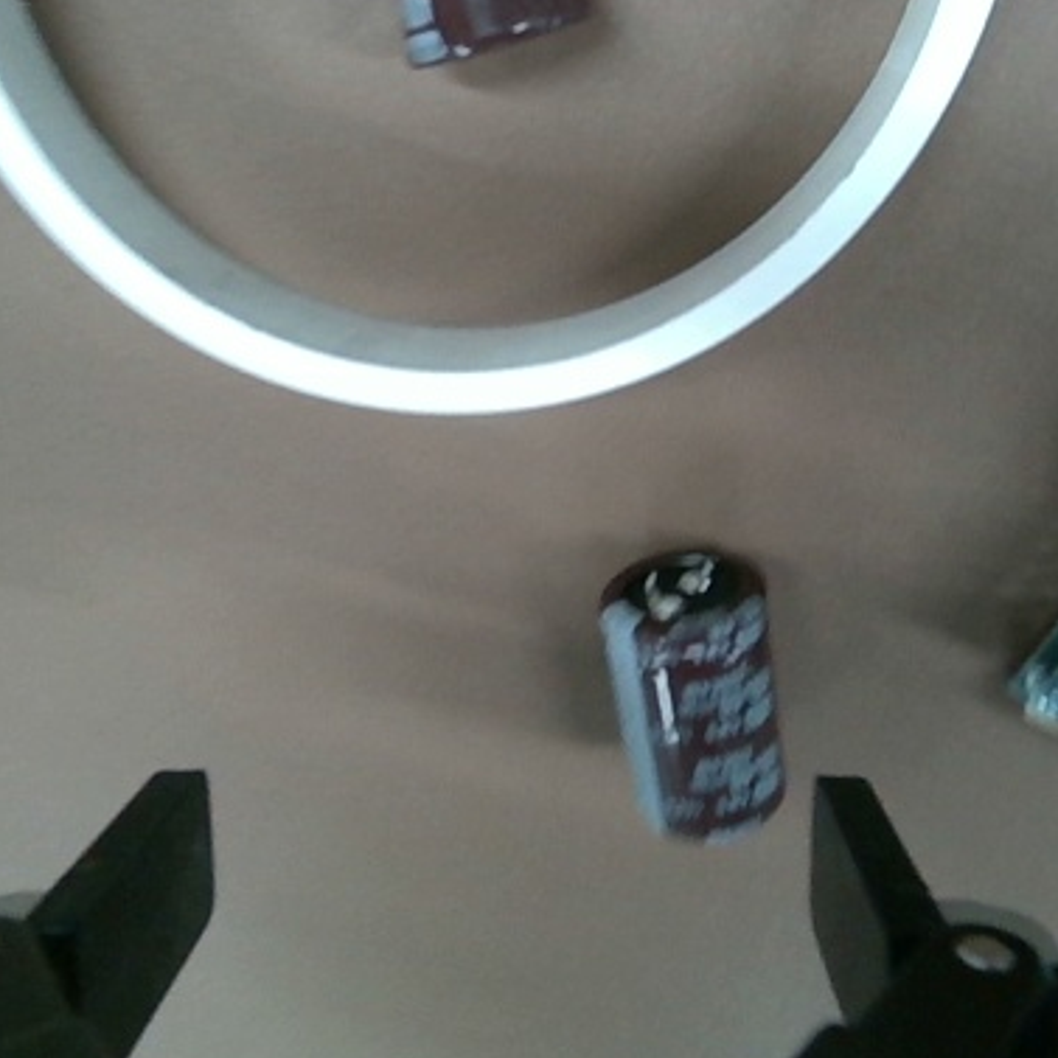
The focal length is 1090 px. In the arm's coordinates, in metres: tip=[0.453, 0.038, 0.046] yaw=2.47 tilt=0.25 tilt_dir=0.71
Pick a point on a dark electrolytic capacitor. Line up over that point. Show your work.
Dark electrolytic capacitor: pixel (686, 615)
Where the gripper would land: (540, 647)
Gap right in the image ≈ 0.028 m
Gap up in the image ≈ 0.019 m
Image right, in the arm's axes = (cos(yaw), sin(yaw)) = (cos(2.47), sin(2.47)) = (-0.783, 0.622)
Image up, in the arm's axes = (-sin(yaw), cos(yaw)) = (-0.622, -0.783)
Move = gap right × image right + gap up × image up = 0.028 × (-0.783, 0.622) + 0.019 × (-0.622, -0.783) = (-0.034, 0.003) m
Target = tip + move = (0.453, 0.038) + (-0.034, 0.003) = (0.419, 0.041) m
Distance to move = √((-0.034)² + 0.003²) = 0.034 m
Lined up already (within 0.02 m)? 0.034 ≥ 0.02, so no
